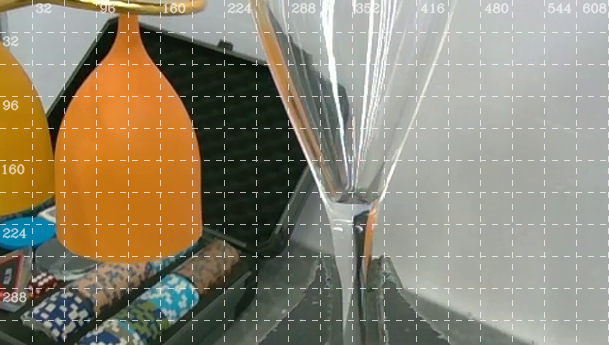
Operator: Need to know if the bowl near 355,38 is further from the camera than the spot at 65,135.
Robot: No.
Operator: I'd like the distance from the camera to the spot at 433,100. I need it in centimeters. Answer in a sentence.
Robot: The camera is separated from the spot at 433,100 by 59.6 cm.
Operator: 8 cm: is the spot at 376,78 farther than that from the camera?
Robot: Yes.
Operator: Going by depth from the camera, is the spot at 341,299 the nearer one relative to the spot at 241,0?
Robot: Yes.
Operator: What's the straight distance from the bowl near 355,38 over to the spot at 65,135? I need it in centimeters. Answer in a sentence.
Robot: distance from the bowl near 355,38 to the spot at 65,135 is roughly 22.8 cm
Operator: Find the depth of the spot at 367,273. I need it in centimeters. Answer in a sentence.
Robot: The spot at 367,273 sits 12.4 cm from the camera.
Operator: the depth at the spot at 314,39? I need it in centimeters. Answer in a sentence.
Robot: The image puts the spot at 314,39 at a depth of 12.2 cm.
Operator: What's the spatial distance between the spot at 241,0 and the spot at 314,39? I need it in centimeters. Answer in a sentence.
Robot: distance from the spot at 241,0 to the spot at 314,39 is roughly 58.5 cm
